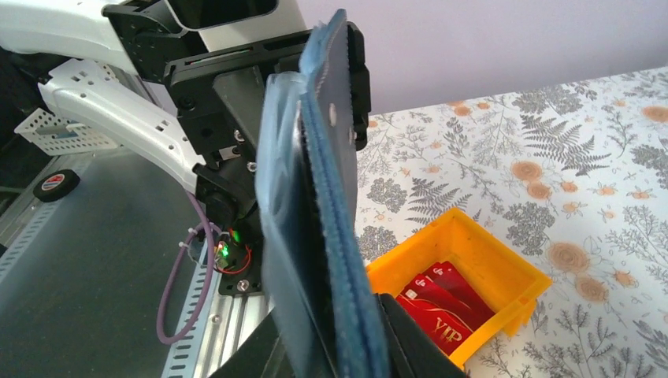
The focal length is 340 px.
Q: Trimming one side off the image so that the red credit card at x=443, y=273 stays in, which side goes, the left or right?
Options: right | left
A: left
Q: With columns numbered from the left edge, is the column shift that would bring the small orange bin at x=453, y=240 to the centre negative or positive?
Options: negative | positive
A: negative
